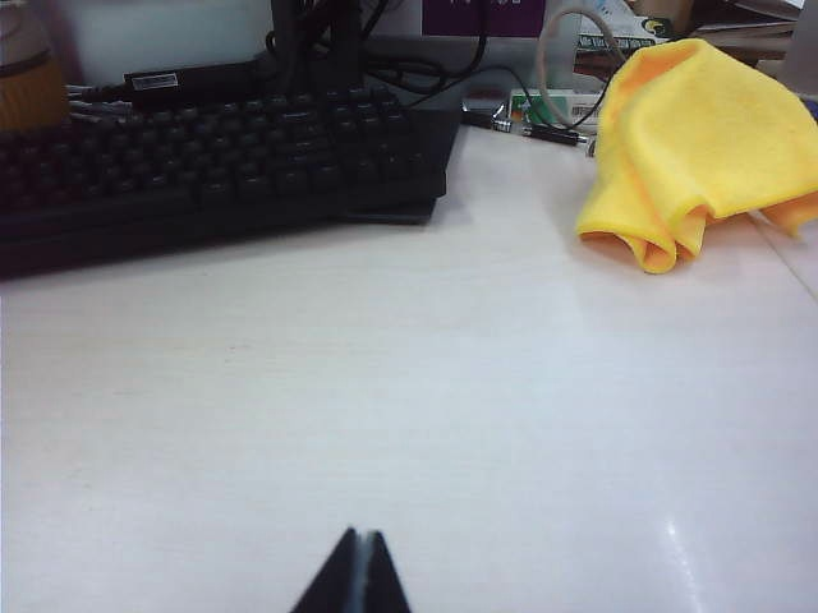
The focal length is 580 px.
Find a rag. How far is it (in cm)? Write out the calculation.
Pixel: (695, 148)
Opposite edges: (688, 260), (730, 56)
Size in pixels = sqrt((730 - 688)^2 + (260 - 56)^2) = 208 px
Real size ≈ 13.3 cm
Distance from the camera = focal length * real size / size in pixels = 580 * 13.3 / 208 = 37.1 cm
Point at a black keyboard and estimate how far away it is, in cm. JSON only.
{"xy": [192, 166], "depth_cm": 39.4}
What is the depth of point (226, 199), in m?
0.374
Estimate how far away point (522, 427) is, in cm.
26.9
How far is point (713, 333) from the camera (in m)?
0.321
